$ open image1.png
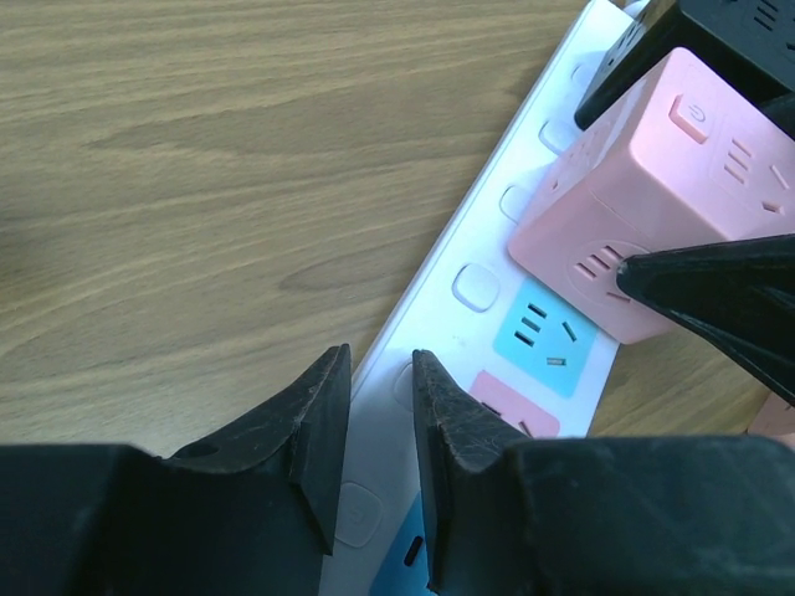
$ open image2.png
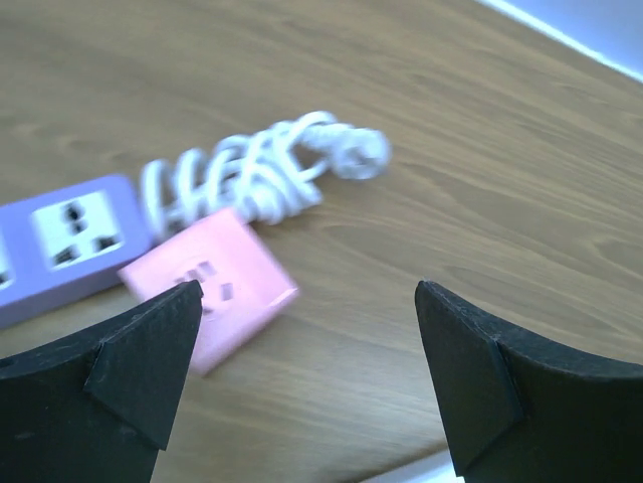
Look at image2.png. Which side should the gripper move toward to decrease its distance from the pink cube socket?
left

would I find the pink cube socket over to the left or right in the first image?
right

